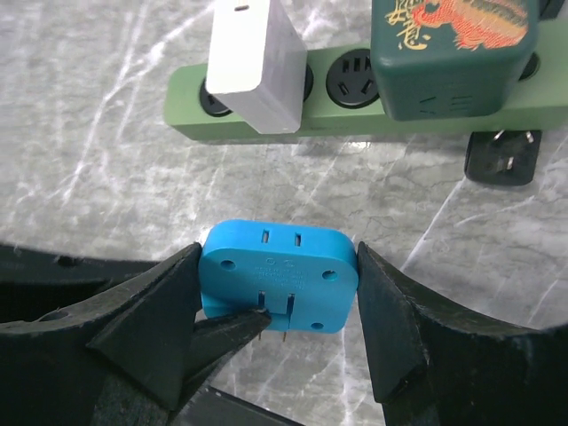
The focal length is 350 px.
On which side of the pale green socket block located at (537, 106), left or right as the camera sees it, should a brace go so it doesn't tip when the gripper pushes it sideways? Return JSON.
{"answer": "right"}
To tap the pale green socket block located at (537, 106) on the edge nearest to the gripper, which edge should the gripper aim for, right or left as seen by the camera? Return JSON.
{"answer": "left"}
If the white plug located at (257, 51) were pulled directly toward the round socket located at (350, 82), would it move to the left or right in the image? Return JSON.
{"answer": "right"}
To put a marker next to the round socket located at (350, 82) on the side farthest from the white plug located at (257, 51), should it go on the left or right of the round socket located at (350, 82) in the photo? Return JSON.
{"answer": "right"}
